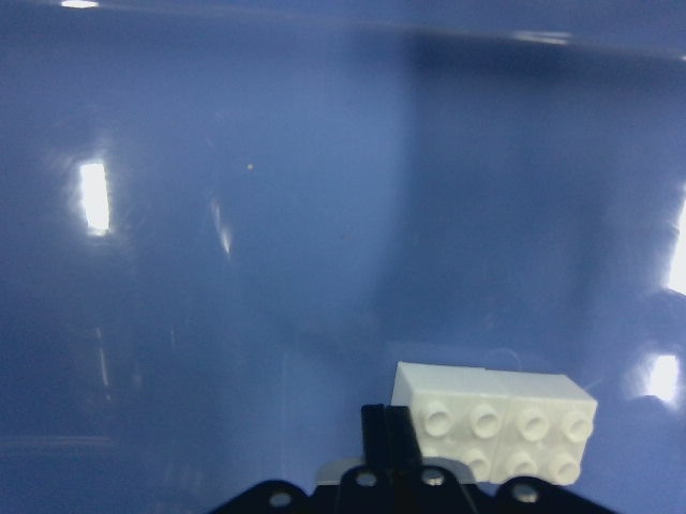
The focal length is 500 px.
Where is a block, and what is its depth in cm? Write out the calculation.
Pixel: (508, 423)
Opposite edges: (487, 479), (496, 371)
Apparent size = √((496 − 487)² + (479 − 371)²) = 108 px
Physical size ≈ 3.6 cm
Distance from the camera = focal length × physical size / apparent size = 500 × 3.6 / 108 = 16.7 cm
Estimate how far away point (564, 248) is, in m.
0.173
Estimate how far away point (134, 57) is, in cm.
13.8
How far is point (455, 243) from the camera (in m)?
0.166
